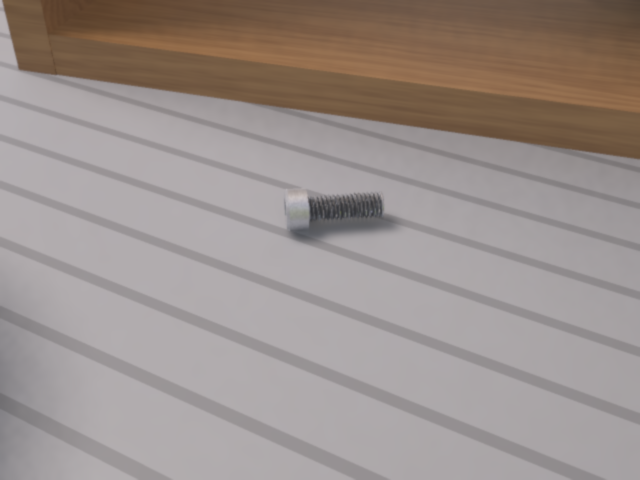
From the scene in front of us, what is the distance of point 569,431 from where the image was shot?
0.576ft

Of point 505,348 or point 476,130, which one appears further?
point 476,130

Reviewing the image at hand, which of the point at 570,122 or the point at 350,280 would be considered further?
the point at 570,122

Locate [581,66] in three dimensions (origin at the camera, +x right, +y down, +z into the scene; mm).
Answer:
(95, -63, 286)

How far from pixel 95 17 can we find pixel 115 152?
82 millimetres

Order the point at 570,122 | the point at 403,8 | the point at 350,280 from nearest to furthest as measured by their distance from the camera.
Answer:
the point at 350,280 < the point at 570,122 < the point at 403,8

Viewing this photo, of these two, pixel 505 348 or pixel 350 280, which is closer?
pixel 505 348

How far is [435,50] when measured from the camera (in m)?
0.296

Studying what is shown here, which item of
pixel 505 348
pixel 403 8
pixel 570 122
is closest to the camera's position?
pixel 505 348

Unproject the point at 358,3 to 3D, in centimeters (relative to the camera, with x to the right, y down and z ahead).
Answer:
(1.6, -10.0, 33.4)

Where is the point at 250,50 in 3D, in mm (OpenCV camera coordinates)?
(-26, -71, 295)

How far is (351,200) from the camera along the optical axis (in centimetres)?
23.1

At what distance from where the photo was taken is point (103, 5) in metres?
0.330

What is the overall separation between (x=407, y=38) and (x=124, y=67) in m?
0.110

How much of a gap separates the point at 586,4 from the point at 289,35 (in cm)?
13.0

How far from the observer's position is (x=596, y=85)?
0.274m

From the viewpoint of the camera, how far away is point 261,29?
31.1 centimetres

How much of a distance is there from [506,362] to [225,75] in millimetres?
159

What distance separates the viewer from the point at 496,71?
0.282 m

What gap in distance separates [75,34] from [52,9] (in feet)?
0.043

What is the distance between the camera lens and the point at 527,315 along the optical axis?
20.6 cm

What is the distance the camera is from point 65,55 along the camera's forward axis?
0.310m
